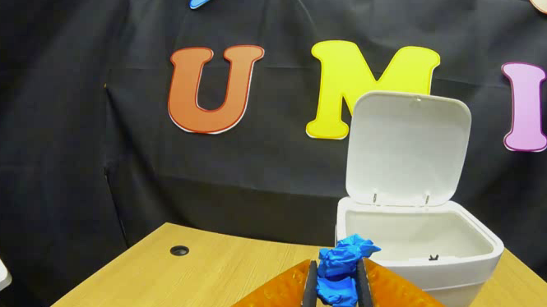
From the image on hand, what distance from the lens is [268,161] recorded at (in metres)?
0.677

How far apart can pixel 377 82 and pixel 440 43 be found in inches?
8.96

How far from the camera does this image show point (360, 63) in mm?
598

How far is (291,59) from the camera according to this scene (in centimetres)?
64.6

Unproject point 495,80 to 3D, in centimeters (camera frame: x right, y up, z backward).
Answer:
(59.4, 24.0, -50.5)

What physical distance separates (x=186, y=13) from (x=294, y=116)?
540 millimetres

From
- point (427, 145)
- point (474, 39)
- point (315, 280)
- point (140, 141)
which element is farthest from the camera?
point (140, 141)

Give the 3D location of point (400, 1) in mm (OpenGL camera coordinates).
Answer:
(318, 490, -553)

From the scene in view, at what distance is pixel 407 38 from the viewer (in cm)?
56.1

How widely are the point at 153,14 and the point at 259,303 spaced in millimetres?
962

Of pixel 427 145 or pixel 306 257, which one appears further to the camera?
pixel 306 257

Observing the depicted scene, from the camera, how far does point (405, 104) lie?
31.8 cm

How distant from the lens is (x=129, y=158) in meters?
0.766

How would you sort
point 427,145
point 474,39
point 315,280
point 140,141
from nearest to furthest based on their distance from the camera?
point 315,280
point 427,145
point 474,39
point 140,141

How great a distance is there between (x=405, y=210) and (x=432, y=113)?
0.175 metres

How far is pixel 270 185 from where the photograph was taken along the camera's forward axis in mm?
682

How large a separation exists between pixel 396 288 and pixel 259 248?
1.899 ft

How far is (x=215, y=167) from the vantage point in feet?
2.326

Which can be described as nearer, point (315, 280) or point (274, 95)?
point (315, 280)

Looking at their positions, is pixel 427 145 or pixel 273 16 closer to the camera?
pixel 427 145

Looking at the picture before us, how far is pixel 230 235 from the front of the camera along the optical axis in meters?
0.731

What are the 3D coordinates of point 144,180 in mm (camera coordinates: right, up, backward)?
(-422, -97, -773)

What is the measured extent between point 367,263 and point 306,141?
1.765 feet
